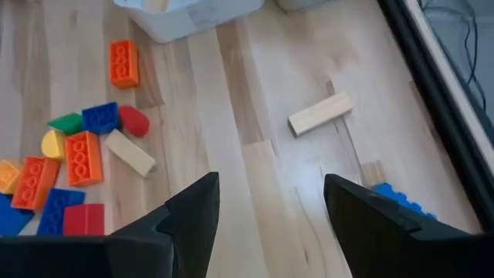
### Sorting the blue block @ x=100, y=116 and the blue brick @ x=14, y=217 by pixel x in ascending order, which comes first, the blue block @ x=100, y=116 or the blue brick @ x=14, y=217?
The blue brick

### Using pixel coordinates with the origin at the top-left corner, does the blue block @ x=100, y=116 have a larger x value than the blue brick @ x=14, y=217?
Yes

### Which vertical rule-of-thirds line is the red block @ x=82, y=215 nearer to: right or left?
Left

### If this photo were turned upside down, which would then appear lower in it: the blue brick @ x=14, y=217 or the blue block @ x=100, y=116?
The blue block

